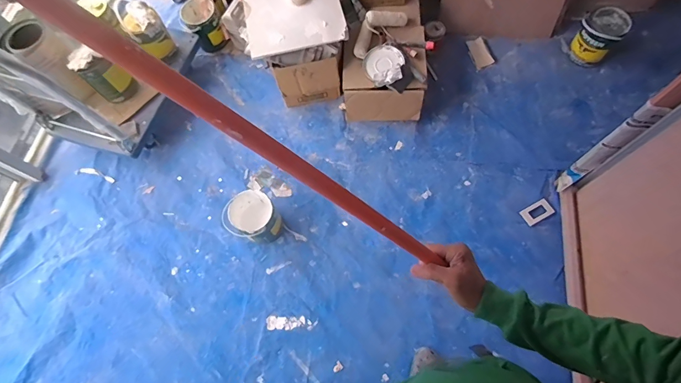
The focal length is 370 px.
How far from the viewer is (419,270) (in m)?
0.504

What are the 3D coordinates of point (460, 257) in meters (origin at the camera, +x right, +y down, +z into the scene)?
(0.166, 0.090, 0.509)

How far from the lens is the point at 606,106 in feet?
5.689

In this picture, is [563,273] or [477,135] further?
[477,135]

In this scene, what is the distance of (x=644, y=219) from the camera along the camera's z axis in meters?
1.071

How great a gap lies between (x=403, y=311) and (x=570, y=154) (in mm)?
1027

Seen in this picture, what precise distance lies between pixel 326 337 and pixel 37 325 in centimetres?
120.6

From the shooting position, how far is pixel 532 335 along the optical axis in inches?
18.50

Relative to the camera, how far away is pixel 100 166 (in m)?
1.772

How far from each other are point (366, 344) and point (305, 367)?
0.246 metres

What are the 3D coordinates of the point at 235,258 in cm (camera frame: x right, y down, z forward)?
(-44.7, 28.7, 157.4)

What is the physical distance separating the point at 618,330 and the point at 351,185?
50.79 inches

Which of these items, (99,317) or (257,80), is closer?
(99,317)

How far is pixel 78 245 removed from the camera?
5.463 ft

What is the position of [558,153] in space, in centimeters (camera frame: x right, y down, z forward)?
(97.9, -17.0, 165.4)

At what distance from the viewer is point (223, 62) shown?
78.35 inches

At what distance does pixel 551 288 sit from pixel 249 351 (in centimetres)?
120.1

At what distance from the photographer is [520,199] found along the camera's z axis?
158.5cm

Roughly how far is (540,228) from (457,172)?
0.406 meters

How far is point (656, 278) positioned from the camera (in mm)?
958

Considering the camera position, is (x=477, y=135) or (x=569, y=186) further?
(x=477, y=135)
